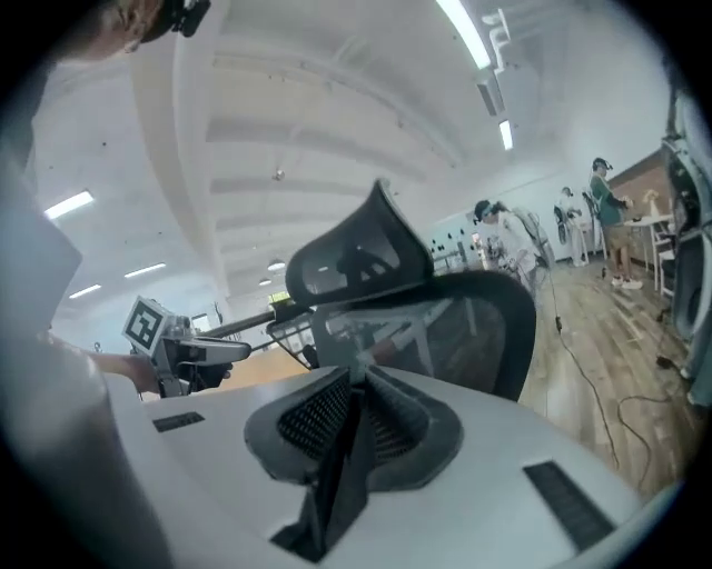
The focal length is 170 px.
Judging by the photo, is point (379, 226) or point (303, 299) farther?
point (303, 299)

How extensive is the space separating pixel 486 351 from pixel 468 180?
6.07m

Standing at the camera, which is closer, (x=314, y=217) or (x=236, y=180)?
(x=236, y=180)

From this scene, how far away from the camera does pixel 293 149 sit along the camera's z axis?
2.60m

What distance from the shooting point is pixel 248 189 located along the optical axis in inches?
121.61

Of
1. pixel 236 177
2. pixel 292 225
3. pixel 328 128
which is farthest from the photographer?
pixel 292 225

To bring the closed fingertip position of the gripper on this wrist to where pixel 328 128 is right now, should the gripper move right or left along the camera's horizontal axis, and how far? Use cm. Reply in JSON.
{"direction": "left", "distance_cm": 47.3}

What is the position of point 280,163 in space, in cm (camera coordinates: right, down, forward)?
(-157.6, -251.8, 292.4)

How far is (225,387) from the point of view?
639 mm

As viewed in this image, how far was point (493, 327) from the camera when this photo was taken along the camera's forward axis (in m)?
0.19

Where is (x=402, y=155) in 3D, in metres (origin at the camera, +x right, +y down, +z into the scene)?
(1.174, -3.273, 3.585)

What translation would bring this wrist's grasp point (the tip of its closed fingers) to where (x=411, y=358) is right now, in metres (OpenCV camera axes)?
(0.105, 0.080, 0.170)

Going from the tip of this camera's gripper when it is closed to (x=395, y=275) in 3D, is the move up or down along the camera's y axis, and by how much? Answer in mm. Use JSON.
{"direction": "up", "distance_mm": 64}

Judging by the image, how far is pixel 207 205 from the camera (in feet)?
9.66

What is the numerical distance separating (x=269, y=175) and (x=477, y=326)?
14.386 feet

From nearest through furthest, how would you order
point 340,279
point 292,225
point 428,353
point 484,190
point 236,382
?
point 428,353
point 340,279
point 236,382
point 484,190
point 292,225

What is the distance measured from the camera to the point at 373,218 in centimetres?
22.3

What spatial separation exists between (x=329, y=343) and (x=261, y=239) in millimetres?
6620

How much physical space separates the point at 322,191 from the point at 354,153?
4.854ft

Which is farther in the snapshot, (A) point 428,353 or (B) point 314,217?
(B) point 314,217

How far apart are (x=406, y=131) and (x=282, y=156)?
2466mm

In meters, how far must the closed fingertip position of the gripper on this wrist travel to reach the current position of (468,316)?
0.20

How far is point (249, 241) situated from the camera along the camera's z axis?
556.1cm

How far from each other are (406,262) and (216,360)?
0.915ft

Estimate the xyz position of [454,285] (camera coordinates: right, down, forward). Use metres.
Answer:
(0.145, 0.002, 0.227)

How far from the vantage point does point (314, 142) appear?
2526 mm

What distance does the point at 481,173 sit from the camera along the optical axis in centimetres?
374.3
